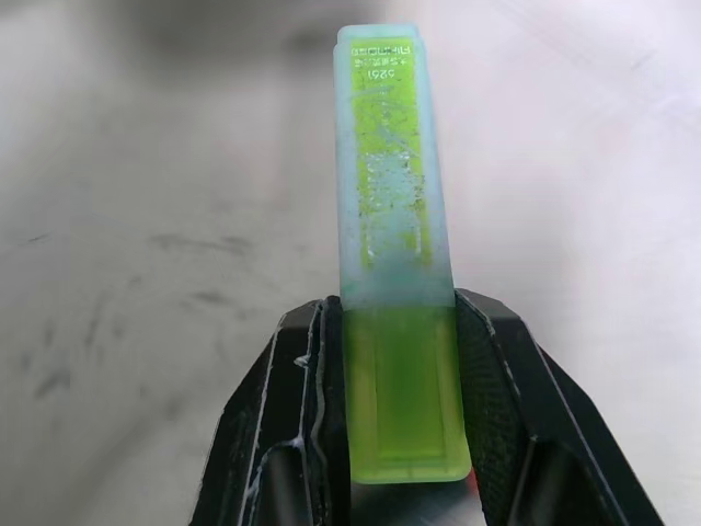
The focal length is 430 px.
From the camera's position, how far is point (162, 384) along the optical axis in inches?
4.69

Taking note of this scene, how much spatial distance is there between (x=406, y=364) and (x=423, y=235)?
28 mm

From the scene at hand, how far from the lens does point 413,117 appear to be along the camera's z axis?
0.105 metres

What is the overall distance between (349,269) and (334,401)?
0.110 ft

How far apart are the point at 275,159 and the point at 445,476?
0.343 feet

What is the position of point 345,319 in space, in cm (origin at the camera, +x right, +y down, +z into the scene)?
(0.0, 1.2, 9.0)

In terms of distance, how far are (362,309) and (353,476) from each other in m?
0.032

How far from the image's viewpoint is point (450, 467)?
0.081 m

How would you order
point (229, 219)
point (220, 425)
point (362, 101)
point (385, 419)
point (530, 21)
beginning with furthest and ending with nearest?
point (530, 21), point (229, 219), point (362, 101), point (385, 419), point (220, 425)

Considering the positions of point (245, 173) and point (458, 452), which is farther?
point (245, 173)

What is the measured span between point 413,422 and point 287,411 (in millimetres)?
32

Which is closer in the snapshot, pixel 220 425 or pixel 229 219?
pixel 220 425

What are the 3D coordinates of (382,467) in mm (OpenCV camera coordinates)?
(7, 39, 81)

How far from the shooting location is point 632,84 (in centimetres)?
18.2

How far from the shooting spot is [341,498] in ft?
0.215

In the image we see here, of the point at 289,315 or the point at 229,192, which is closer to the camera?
the point at 289,315

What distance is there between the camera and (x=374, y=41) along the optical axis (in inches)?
4.49

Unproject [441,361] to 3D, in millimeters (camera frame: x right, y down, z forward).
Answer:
(19, 19, 86)

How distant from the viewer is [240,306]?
12.9cm

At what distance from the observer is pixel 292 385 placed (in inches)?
2.52

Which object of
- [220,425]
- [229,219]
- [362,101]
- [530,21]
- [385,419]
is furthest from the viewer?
[530,21]

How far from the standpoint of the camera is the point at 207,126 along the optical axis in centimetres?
14.2

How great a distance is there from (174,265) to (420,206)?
0.076 meters
